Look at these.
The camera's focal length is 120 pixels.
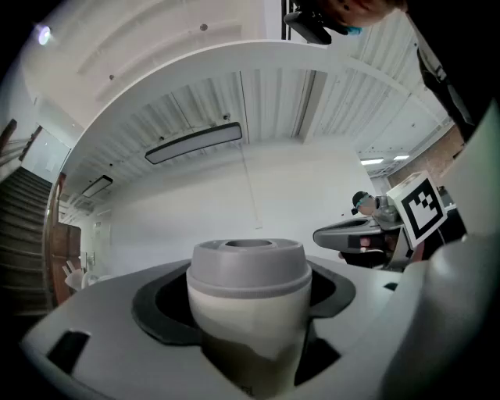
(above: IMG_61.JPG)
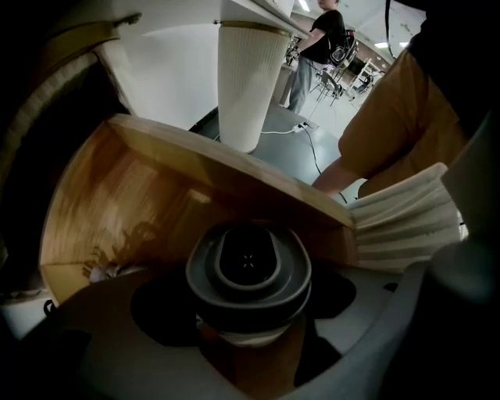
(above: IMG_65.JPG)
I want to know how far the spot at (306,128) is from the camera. 0.93 m
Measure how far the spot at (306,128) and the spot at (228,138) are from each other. 0.81 m
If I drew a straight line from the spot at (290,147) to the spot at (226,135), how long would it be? 0.50 m
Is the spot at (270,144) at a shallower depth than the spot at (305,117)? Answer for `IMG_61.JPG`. No
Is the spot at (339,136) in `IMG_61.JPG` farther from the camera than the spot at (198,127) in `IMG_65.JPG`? Yes
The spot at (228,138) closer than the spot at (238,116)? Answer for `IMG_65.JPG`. No
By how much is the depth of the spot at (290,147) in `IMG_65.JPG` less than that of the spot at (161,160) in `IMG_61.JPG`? 0.30 m
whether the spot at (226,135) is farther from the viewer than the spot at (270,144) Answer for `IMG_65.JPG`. No
